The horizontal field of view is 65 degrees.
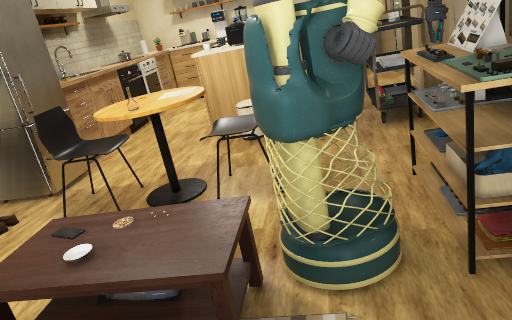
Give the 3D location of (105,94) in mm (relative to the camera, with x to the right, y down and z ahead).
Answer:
(-1792, -780, 4749)

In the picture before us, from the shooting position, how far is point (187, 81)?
6.859 m

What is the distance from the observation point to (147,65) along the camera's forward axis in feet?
19.318

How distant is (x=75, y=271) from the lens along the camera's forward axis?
1.442 meters

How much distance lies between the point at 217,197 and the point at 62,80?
2.538 metres

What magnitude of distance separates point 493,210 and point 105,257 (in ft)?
5.743

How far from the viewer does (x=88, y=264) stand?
4.826 ft

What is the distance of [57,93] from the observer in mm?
3763

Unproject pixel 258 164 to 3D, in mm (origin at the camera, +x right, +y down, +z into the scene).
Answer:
(21, 38, 3354)

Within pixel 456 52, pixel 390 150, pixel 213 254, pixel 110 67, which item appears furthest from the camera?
pixel 110 67

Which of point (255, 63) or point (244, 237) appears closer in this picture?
point (255, 63)

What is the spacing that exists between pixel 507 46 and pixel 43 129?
296.1 centimetres

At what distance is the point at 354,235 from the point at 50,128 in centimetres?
245.6

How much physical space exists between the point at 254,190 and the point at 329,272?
4.141 feet

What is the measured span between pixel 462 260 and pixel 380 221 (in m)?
0.393

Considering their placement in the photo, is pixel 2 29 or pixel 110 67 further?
pixel 110 67

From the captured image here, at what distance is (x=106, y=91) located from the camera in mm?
4766

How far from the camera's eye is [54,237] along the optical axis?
5.741 ft

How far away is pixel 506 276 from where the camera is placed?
160.3 centimetres

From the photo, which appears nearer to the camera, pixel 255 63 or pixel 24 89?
pixel 255 63

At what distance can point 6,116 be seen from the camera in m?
3.356

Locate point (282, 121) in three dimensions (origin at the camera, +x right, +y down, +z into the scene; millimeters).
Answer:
(98, -142, 1474)

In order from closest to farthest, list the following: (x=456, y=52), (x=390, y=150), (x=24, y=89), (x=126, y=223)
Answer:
1. (x=126, y=223)
2. (x=456, y=52)
3. (x=390, y=150)
4. (x=24, y=89)
